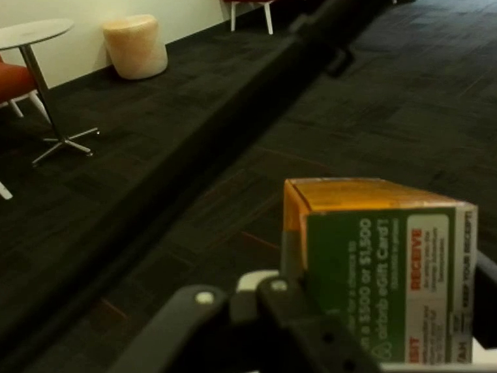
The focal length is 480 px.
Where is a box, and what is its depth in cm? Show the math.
Pixel: (355, 265)
Opposite edges: (281, 267), (474, 275)
Apparent span = sqrt((474 - 281)^2 + (275 - 267)^2) = 193 px
True span ≈ 5.5 cm
Distance = focal length * true span / apparent span = 480 * 5.5 / 193 = 13.7 cm
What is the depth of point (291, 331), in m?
0.099
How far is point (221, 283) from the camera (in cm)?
183.0
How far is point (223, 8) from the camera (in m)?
5.230
